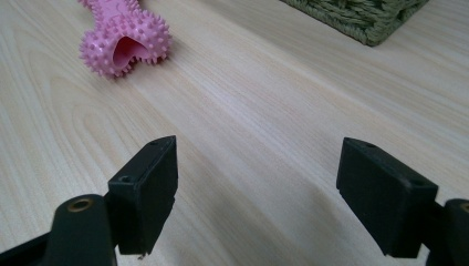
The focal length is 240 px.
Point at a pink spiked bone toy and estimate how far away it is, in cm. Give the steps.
Position in the image: (129, 37)
Edge pixels: (83, 38), (170, 38)
Size in pixels = 170 - 83 = 87 px
True size ≈ 5.3 cm
Depth = focal length * true size / size in pixels = 240 * 5.3 / 87 = 14.6 cm
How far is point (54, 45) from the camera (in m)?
0.191
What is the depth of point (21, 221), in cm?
12.4
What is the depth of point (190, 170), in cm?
12.9
